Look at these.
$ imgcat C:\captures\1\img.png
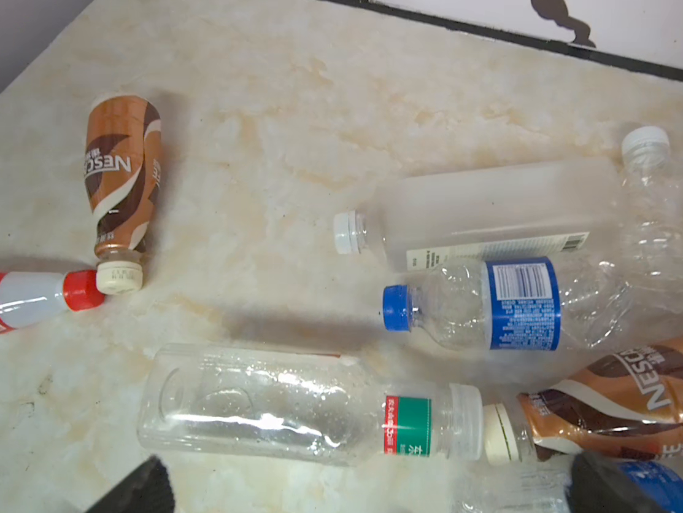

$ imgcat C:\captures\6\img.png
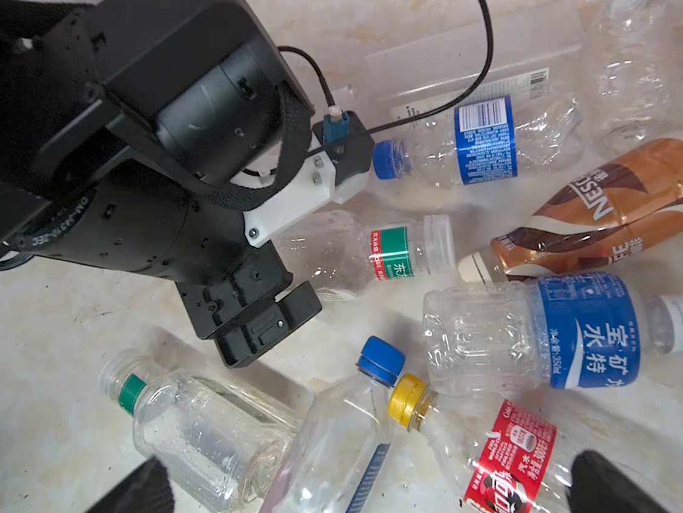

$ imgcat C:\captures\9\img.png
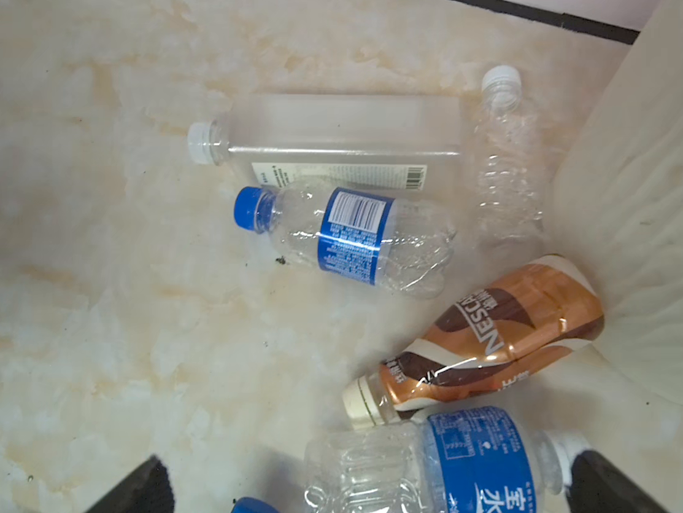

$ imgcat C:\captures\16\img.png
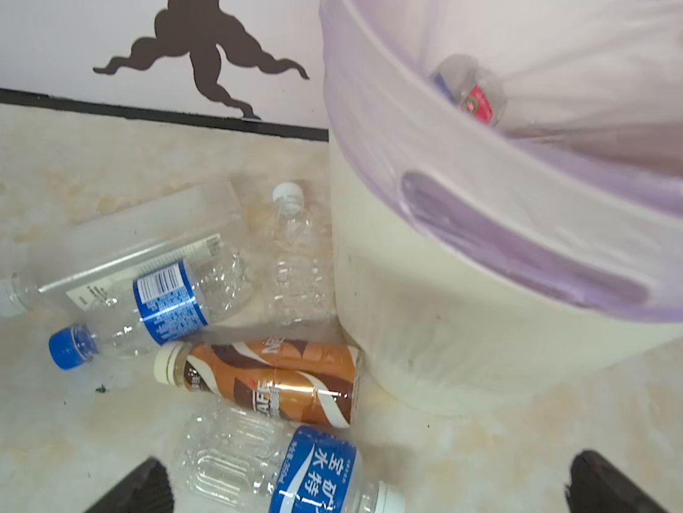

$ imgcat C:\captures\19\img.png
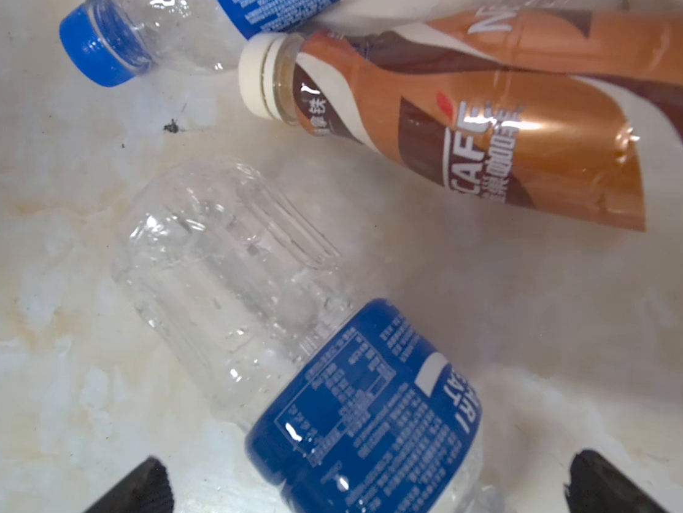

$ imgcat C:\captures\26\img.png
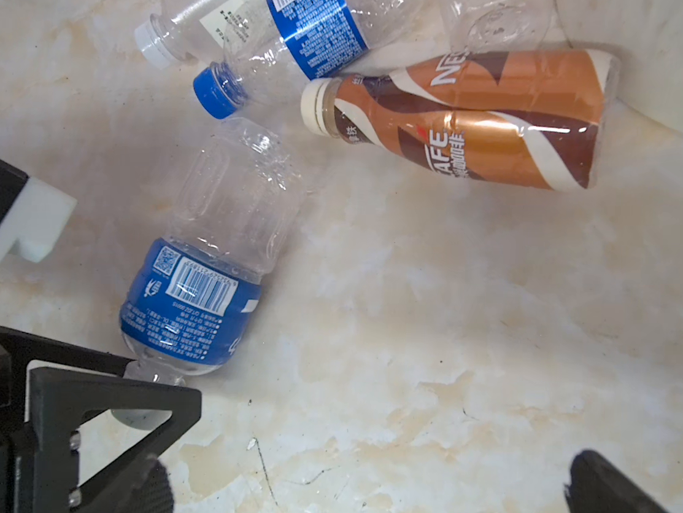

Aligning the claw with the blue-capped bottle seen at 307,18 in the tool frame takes 32mm left and 87mm up.
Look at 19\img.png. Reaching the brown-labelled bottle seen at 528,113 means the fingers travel 45mm right, 66mm up and 53mm forward.
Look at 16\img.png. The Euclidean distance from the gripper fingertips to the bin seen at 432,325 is 125mm.
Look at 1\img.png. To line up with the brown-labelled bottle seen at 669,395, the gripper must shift right.
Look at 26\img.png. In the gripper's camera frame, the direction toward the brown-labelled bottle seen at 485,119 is up.
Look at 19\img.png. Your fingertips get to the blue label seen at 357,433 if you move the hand 1mm left, 4mm up and 8mm forward.
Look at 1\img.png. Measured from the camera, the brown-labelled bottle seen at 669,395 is 224mm away.
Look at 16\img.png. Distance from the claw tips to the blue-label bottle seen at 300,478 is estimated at 206mm.
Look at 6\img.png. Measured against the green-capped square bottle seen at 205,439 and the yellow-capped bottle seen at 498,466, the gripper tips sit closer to the yellow-capped bottle.
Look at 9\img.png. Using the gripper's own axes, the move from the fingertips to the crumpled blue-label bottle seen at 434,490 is 35mm right, 115mm down and 73mm forward.
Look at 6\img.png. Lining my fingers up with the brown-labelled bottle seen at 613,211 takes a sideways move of 153mm right.
